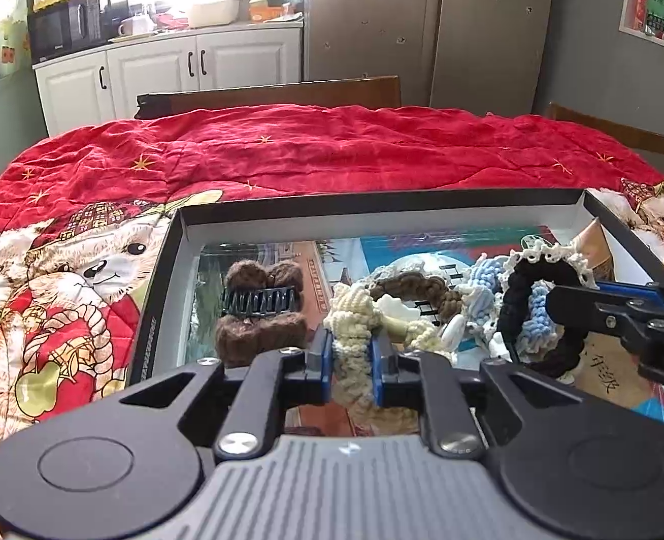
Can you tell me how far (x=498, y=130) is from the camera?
0.450 m

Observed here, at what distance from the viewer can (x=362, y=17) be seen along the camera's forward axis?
103.8 cm

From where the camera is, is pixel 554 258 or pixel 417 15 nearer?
pixel 554 258

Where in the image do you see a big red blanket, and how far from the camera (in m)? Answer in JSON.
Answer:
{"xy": [304, 154], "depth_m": 0.358}

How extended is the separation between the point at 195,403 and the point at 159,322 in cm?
11.1

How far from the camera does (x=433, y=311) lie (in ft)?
0.681

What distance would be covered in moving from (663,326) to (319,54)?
127.8 cm

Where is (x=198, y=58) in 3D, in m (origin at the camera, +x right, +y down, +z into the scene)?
(-0.587, -0.895, 1.368)

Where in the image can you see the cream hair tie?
(352, 327)

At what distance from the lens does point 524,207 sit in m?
0.264

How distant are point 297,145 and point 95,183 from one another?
0.212 meters

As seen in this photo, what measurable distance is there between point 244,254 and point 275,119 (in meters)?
0.247

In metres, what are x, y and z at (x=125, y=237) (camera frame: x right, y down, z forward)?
(-0.157, -0.022, 0.256)

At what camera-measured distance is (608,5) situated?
776mm

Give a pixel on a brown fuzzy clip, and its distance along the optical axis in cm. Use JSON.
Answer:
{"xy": [258, 307], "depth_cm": 17.2}

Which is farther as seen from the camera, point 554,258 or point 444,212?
point 444,212

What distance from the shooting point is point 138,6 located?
1.358m

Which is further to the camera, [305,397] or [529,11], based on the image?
[529,11]

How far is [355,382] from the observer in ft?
0.447

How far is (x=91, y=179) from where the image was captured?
0.317m
